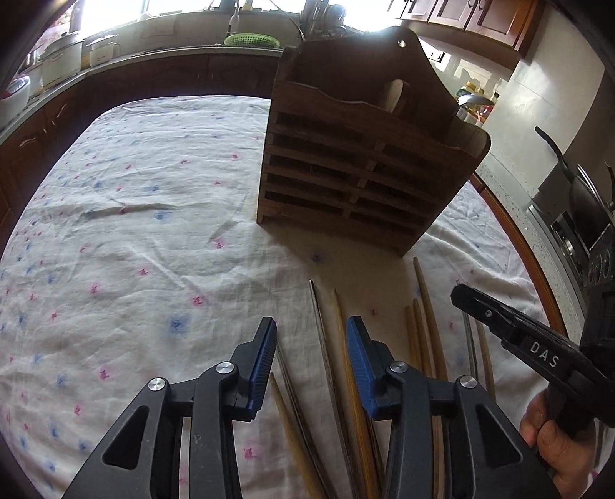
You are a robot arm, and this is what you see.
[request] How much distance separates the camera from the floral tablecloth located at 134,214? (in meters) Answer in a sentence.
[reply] I'd estimate 0.180 metres.
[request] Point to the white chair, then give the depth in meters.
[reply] I don't see any white chair in this image.
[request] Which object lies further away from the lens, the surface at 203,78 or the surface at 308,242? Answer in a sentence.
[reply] The surface at 203,78 lies farther out.
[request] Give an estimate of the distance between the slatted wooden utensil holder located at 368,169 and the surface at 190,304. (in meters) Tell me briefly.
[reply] 0.159 metres
